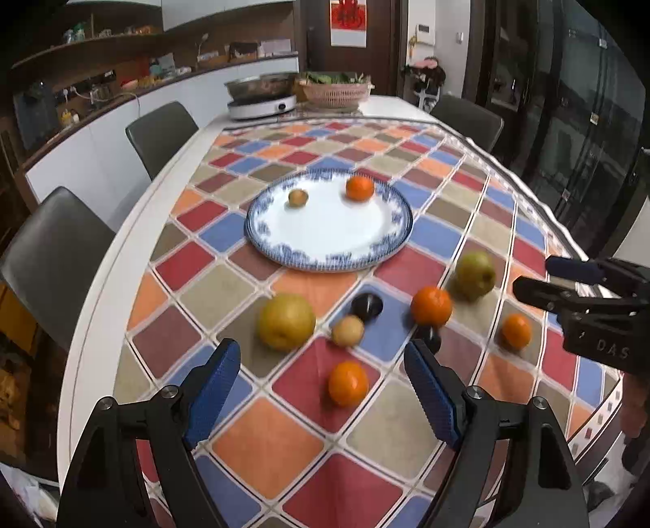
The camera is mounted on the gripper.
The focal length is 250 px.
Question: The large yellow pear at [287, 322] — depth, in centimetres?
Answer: 18.6 cm.

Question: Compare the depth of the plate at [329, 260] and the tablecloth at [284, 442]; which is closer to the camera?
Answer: The tablecloth.

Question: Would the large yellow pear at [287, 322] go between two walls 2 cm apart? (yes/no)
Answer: No.

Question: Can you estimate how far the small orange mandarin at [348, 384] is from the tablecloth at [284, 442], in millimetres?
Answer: 71 mm.

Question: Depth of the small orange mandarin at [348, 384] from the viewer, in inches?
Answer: 6.7 in.

